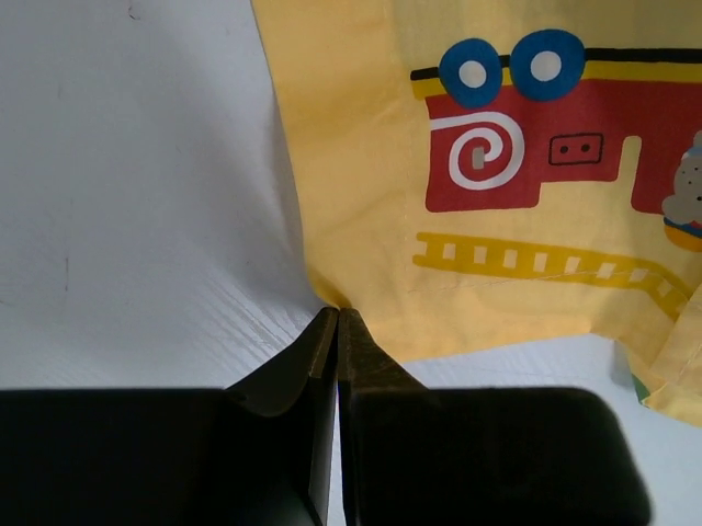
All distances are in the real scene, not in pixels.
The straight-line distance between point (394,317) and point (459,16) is 9.1 cm.
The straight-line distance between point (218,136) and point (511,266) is 10.0 cm.
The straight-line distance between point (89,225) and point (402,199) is 9.4 cm.
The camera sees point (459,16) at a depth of 10.9 cm.
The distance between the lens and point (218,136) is 12.1 cm.
